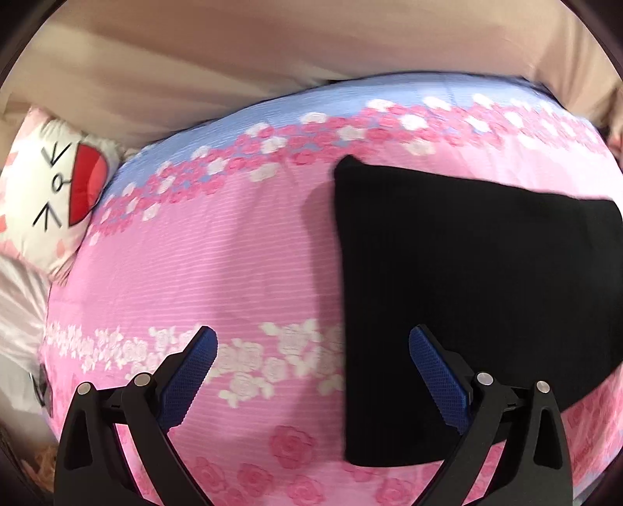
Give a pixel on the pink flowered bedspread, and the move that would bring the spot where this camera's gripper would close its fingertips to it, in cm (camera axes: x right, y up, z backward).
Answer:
(234, 265), offset (-7.8, 3.0, -9.8)

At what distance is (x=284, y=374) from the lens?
174mm

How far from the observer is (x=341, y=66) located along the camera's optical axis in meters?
0.285

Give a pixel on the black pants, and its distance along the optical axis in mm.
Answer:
(467,296), 146 mm

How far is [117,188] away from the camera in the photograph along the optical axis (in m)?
0.399

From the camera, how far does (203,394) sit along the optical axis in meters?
0.176

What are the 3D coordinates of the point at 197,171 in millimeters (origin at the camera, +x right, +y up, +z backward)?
(-179, 136, -321)

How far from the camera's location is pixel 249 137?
1.069ft

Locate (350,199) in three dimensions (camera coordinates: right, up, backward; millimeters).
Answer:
(34, 57, -216)

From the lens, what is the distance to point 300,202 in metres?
0.244

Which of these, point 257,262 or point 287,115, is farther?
point 287,115

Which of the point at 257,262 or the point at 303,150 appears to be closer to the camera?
the point at 257,262

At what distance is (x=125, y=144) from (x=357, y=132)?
52.8cm

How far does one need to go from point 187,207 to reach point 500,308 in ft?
1.187

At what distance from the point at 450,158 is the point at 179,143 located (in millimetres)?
469

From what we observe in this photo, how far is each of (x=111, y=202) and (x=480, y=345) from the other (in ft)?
2.123

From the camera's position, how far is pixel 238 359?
0.186 meters

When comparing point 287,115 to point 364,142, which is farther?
point 287,115

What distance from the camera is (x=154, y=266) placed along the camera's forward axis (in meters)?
0.256

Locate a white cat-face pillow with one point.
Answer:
(51, 195)
